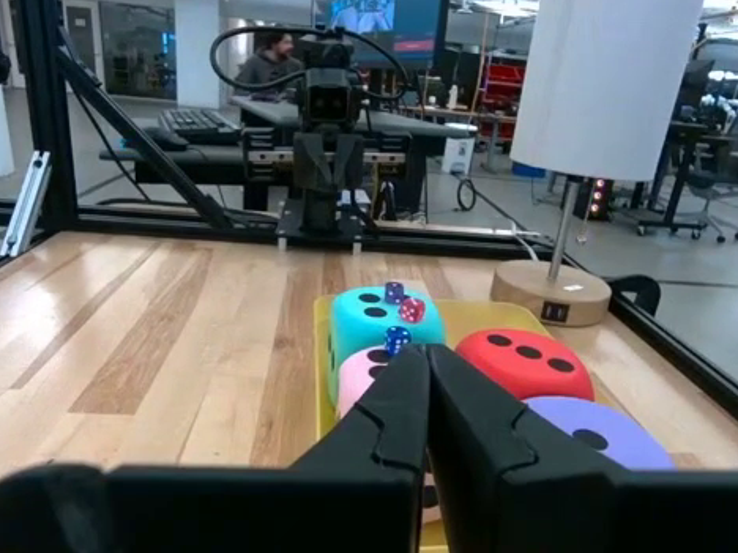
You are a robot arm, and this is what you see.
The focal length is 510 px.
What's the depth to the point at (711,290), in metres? 3.2 meters.
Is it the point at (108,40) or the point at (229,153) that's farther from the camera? The point at (108,40).
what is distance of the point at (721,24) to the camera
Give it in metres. 4.6 meters.
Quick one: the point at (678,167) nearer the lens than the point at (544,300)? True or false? False.
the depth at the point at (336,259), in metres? 0.7 meters.
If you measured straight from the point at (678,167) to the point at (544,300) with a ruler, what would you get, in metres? 4.4 meters.
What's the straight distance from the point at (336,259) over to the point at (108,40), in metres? 4.8 meters.
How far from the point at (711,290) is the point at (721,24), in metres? 2.9 meters.
